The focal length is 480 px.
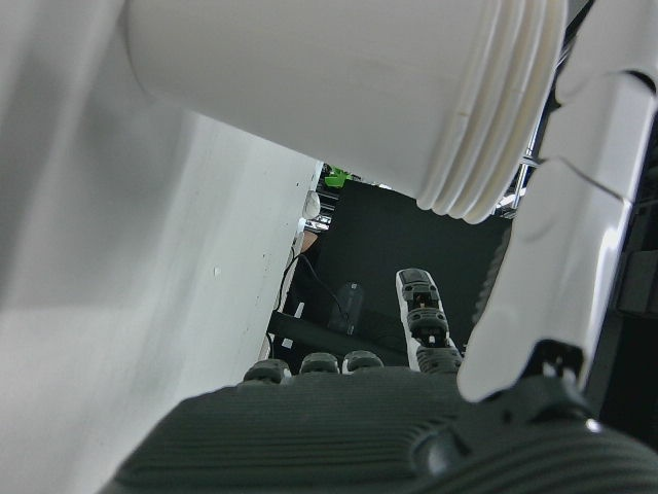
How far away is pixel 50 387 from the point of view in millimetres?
164

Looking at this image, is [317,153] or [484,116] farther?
[317,153]

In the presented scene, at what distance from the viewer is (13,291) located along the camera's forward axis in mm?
132

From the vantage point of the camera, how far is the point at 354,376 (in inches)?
4.13

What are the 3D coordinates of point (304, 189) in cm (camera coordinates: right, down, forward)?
(-3.0, -7.2, 56.9)

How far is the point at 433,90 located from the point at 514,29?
0.98 inches

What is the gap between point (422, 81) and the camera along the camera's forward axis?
129 mm

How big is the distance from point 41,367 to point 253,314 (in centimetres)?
32.6

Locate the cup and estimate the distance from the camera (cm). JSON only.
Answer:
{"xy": [339, 93], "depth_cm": 13.7}

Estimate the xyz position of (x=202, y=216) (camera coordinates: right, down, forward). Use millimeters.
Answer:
(-70, -18, 259)

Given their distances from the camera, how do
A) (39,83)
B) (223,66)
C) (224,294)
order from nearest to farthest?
(39,83), (223,66), (224,294)

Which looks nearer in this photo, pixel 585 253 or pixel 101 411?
pixel 585 253

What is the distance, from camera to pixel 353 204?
32.21 inches

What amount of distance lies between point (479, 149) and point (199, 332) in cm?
23.6

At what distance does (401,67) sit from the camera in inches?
5.09

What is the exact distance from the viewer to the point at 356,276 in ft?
2.576

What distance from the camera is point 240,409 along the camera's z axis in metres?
0.088
